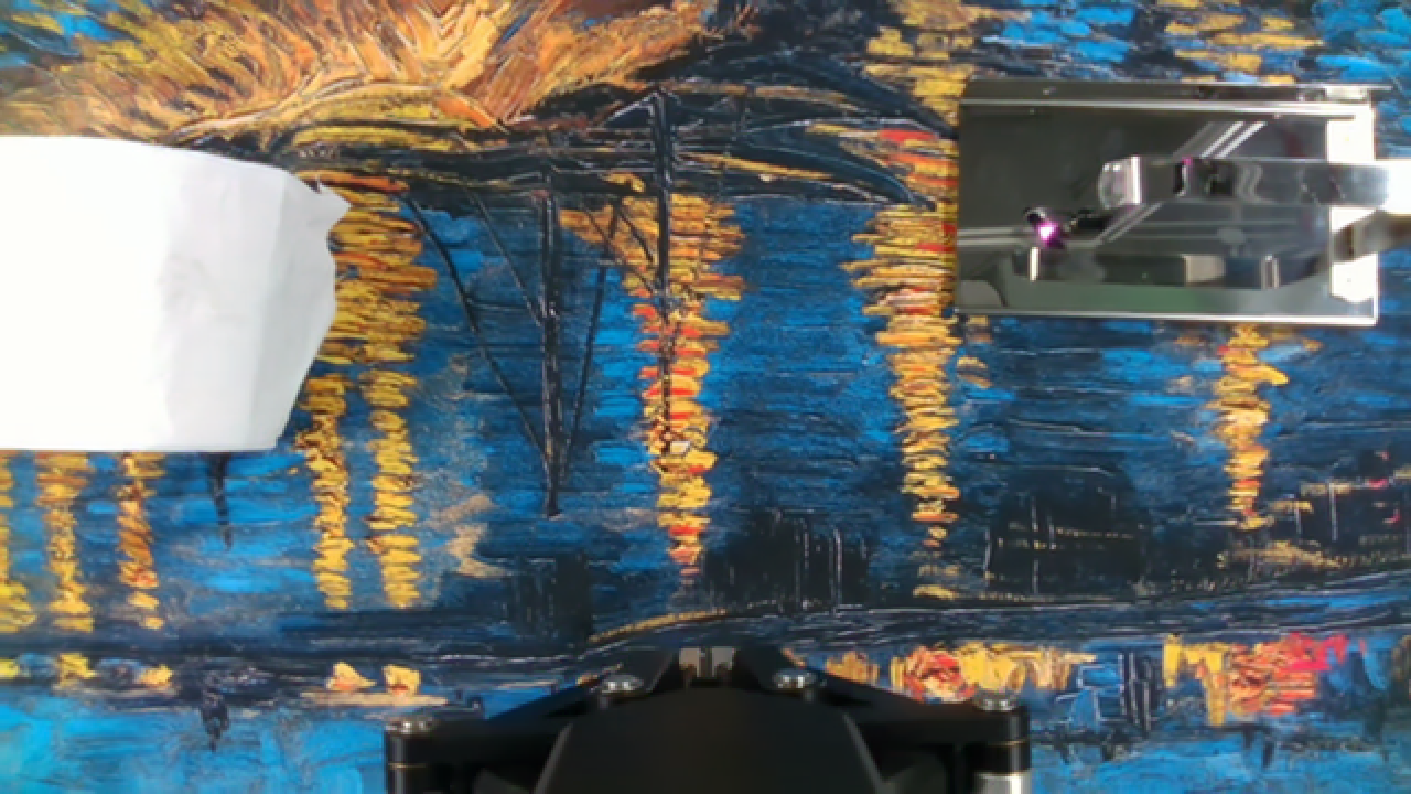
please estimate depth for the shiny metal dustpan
0.44 metres.
